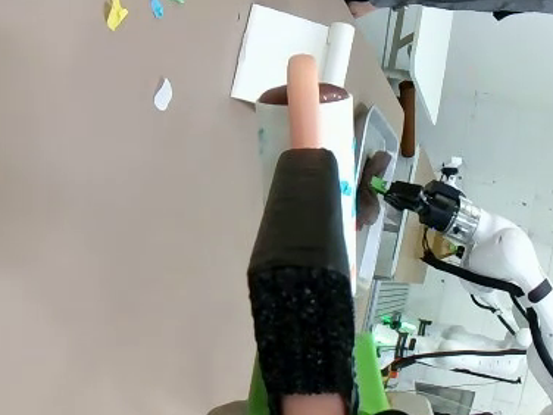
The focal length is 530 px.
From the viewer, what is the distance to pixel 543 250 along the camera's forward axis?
3.75m

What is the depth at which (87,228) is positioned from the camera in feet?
1.22

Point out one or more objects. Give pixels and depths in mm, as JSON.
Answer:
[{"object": "pink rod", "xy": [303, 108], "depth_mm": 148}]

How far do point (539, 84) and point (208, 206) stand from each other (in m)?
3.80

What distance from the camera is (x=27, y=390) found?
0.33 metres

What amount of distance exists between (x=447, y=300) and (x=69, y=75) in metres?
3.64

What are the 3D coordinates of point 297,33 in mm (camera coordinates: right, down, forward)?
(21, -183, 538)

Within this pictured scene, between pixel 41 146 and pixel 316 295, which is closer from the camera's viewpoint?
pixel 316 295

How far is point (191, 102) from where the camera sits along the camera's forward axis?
0.47 metres

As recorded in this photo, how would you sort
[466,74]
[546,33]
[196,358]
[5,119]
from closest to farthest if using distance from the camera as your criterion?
[5,119] → [196,358] → [546,33] → [466,74]

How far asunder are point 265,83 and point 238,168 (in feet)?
0.32

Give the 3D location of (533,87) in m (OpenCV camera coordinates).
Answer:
(1.954, -0.946, 3.690)

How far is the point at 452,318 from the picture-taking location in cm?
356.9

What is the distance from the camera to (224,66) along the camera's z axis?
502 millimetres

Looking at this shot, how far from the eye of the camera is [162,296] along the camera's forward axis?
478 mm

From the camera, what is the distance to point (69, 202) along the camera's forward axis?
0.35 metres

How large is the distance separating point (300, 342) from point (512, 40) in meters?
3.71
